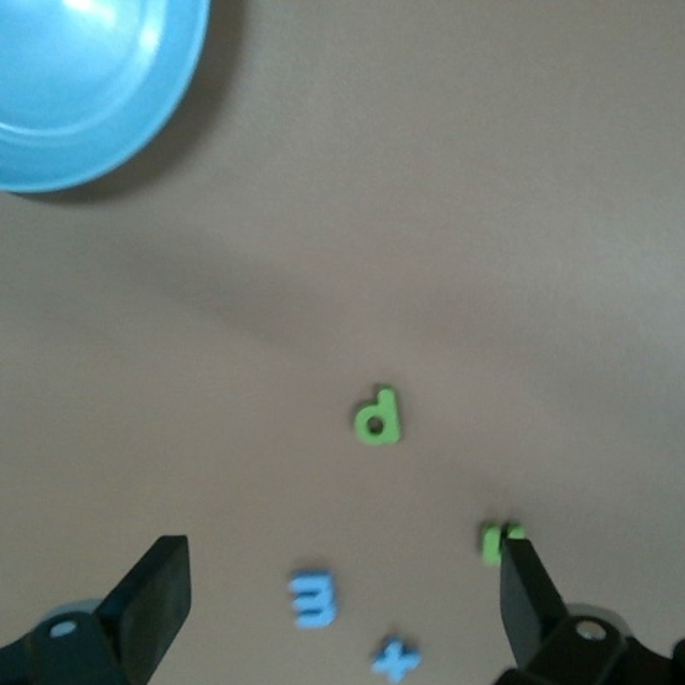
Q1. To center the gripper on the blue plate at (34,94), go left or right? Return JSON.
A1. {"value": "left"}

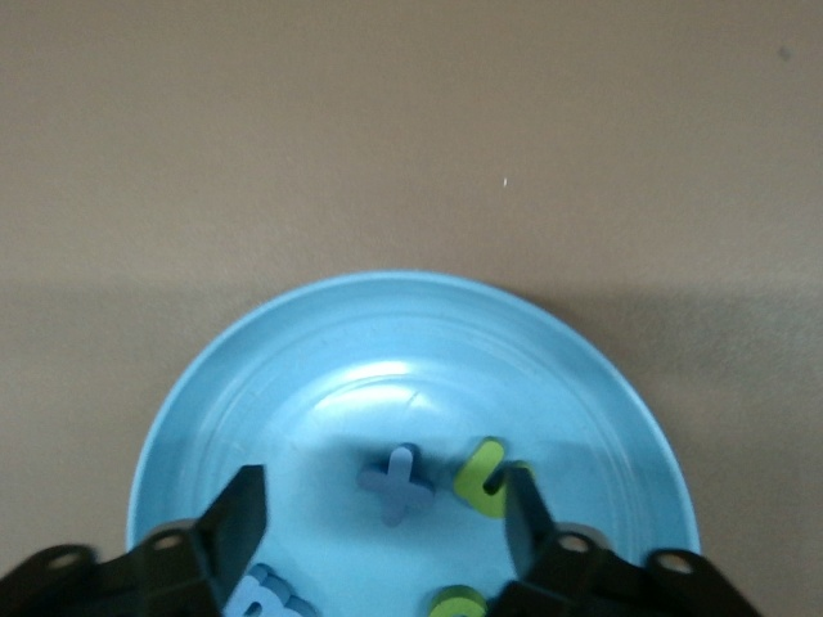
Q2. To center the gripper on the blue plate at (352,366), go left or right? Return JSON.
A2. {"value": "left"}

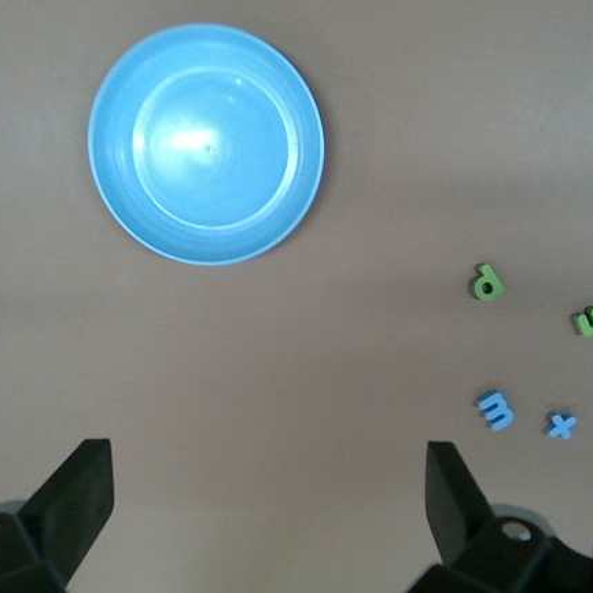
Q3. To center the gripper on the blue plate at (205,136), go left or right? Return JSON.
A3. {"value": "left"}

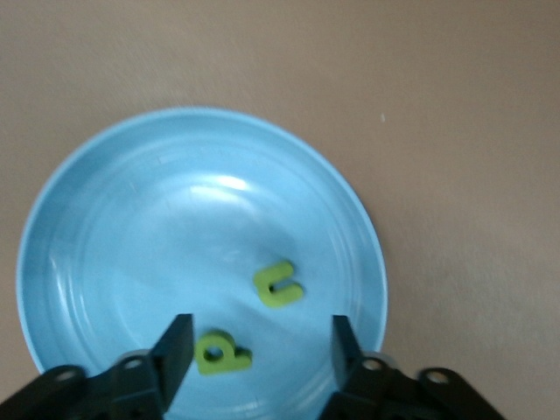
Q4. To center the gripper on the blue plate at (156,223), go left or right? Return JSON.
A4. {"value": "left"}

